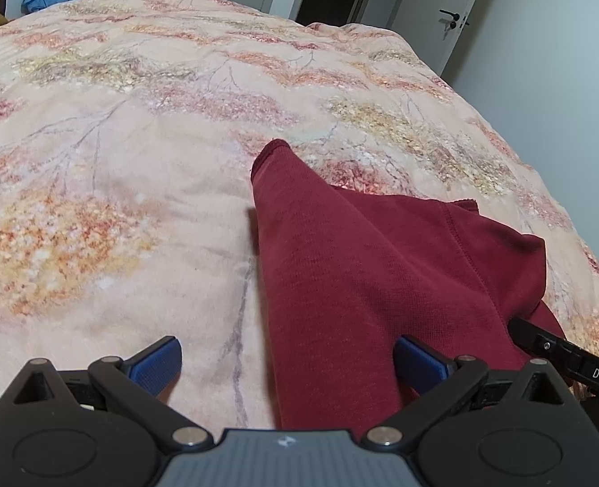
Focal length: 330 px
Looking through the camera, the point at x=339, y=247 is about 155 mm away.
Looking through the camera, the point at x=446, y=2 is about 1635 mm away.
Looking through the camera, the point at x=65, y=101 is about 282 mm away.
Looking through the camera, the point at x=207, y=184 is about 251 mm away.
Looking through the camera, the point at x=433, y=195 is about 353 mm away.
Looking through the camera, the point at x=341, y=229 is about 162 mm away.
